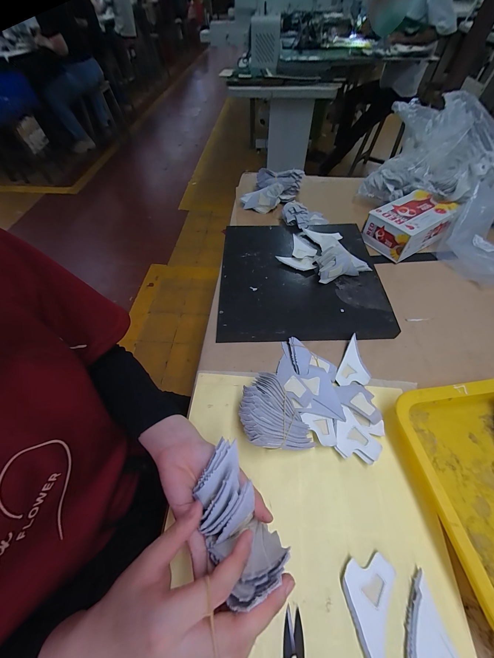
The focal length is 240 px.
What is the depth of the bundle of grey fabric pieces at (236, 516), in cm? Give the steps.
Edges: (218, 442), (273, 591)
True size ≈ 14.1 cm
Size in pixels = √((273 - 218)² + (591 - 442)²) = 159 px
Distance from the camera = focal length · true size / size in pixels = 240 · 14.1 / 159 = 21.3 cm
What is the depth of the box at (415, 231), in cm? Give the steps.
Edges: (367, 245), (454, 202)
True size ≈ 21.4 cm
Size in pixels = √((454 - 367)² + (245 - 202)²) = 97 px
Distance from the camera = focal length · true size / size in pixels = 240 · 21.4 / 97 = 52.9 cm
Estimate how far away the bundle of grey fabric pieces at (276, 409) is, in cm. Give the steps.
Edges: (259, 374), (305, 449)
True size ≈ 11.6 cm
Size in pixels = √((305 - 259)² + (449 - 374)²) = 88 px
Distance from the camera = focal length · true size / size in pixels = 240 · 11.6 / 88 = 31.6 cm
